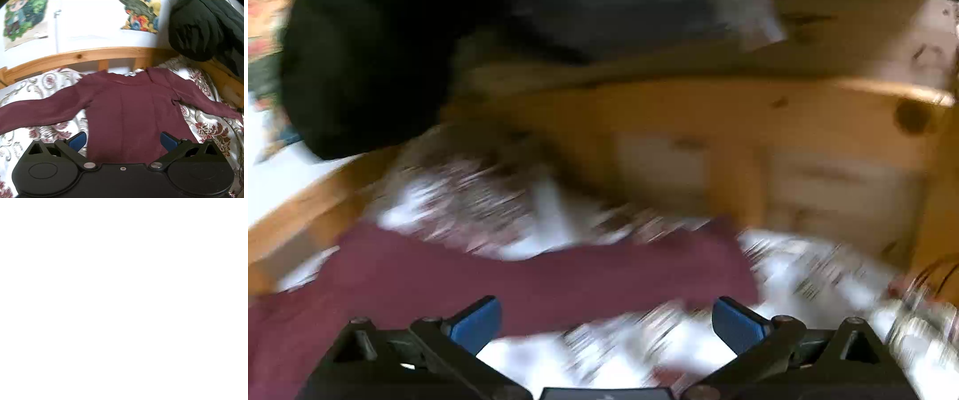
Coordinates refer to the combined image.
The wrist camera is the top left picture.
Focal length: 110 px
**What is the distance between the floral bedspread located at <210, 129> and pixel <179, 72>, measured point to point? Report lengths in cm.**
My estimate is 33.0 cm.

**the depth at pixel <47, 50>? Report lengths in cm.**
It's roughly 43.1 cm from the lens.

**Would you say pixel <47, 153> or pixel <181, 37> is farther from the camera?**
Pixel <181, 37> is the more distant one.

